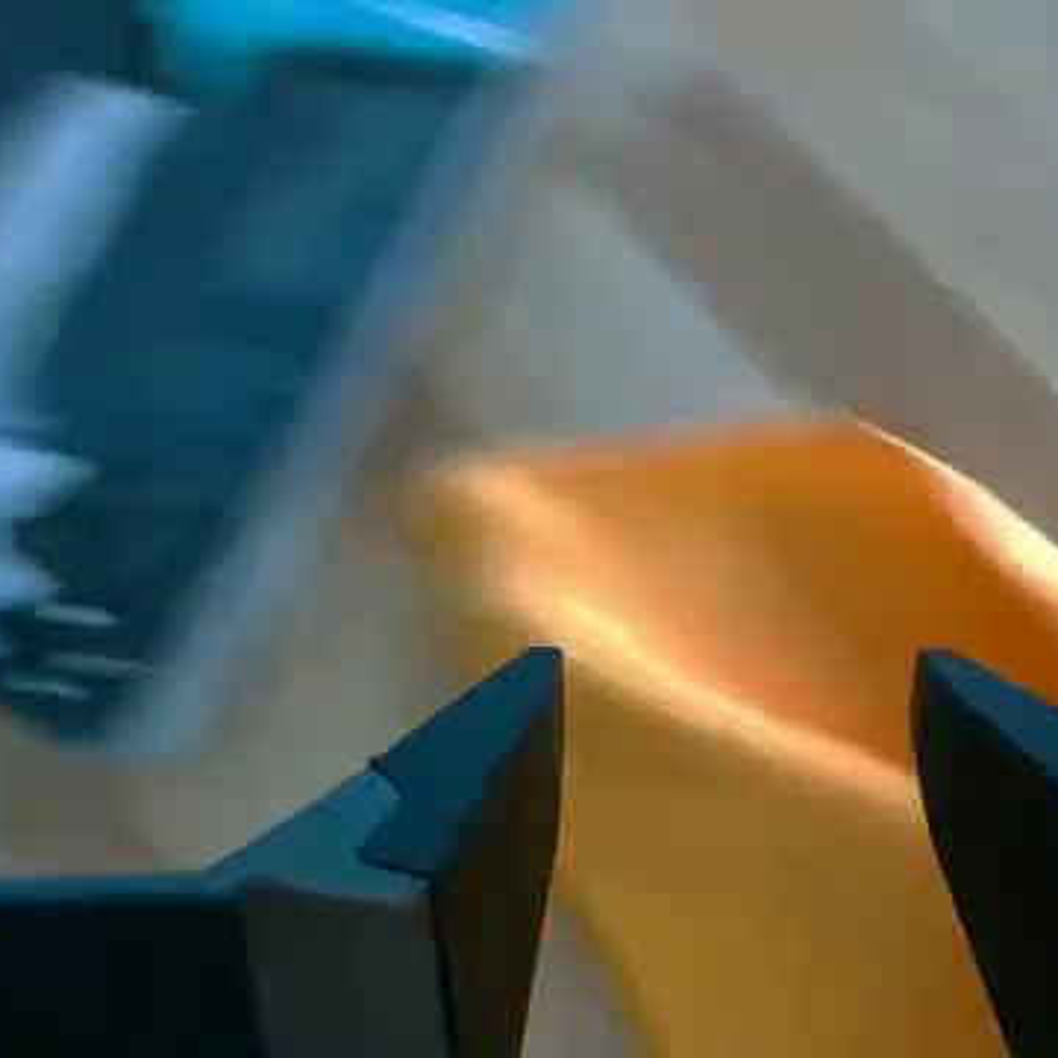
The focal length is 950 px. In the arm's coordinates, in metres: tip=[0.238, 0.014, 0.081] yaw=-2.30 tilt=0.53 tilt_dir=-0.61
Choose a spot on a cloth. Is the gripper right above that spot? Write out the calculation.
Cloth: pixel (739, 568)
Where the gripper would land: (752, 686)
Gap right in the image: about -0.003 m
Gap up in the image: about 0.026 m
Image right, in the arm's axes = (cos(yaw), sin(yaw)) = (cos(-2.30), sin(-2.30)) = (-0.666, -0.746)
Image up, in the arm's axes = (-sin(yaw), cos(yaw)) = (0.746, -0.666)
Move = gap right * image right + gap up * image up = -0.003 * (-0.666, -0.746) + 0.026 * (0.746, -0.666) = (0.021, -0.015) m
New position = tip + move = (0.238, 0.014) + (0.021, -0.015) = (0.259, -0.001) m
Distance to move = sqrt(0.021^2 + (-0.015)^2) = 0.026 m
Lined up (within 0.02 m)? 0.026 >= 0.02, so no
